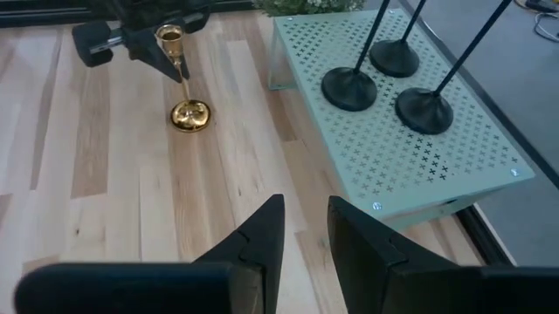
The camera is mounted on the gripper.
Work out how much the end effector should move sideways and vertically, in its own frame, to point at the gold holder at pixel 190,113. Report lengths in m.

In the gripper frame, pointing the fingers straight at the gold holder at pixel 190,113 calls for a shift of 0.158 metres to the left and 0.040 metres down.

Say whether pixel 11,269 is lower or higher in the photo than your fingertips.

Pixel 11,269 is lower in the photo.

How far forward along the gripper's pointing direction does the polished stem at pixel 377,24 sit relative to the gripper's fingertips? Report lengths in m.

0.216 metres from the fingertips.

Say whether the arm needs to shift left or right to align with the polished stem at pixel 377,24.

Right, no doubt.

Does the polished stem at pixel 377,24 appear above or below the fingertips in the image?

In the image, the polished stem at pixel 377,24 is above the fingertips.

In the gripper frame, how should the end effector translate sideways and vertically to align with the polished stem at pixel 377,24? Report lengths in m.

It's 0.087 metres to the right and 0.081 metres up.

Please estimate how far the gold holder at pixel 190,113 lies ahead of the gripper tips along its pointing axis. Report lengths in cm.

36.9 centimetres more.

